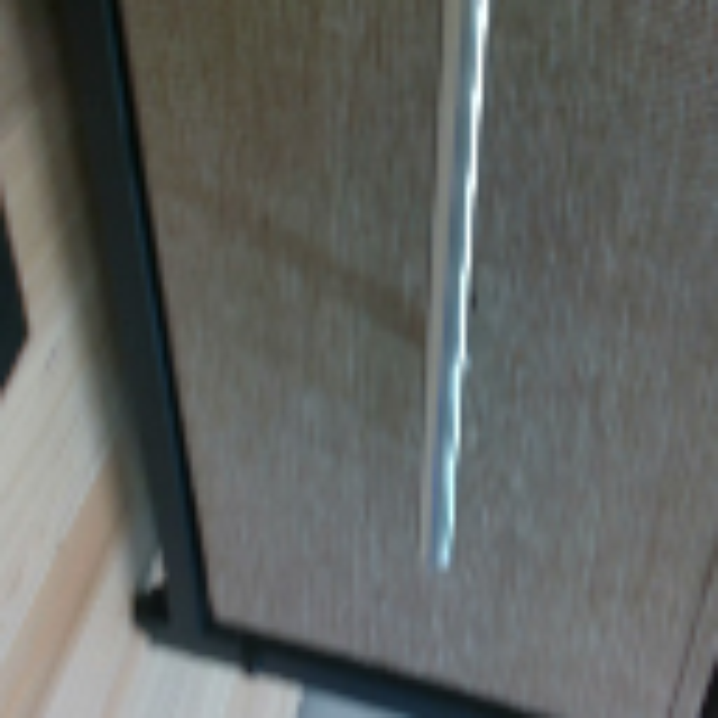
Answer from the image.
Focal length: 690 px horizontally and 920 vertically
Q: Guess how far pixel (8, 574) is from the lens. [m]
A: About 0.226 meters
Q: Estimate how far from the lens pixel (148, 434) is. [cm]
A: About 25.6 centimeters
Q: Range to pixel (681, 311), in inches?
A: About 7.5 inches
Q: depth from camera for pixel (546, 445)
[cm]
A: About 21.7 centimeters
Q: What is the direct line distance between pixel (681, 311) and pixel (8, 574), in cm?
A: About 21.3 centimeters
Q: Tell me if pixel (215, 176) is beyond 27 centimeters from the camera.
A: No
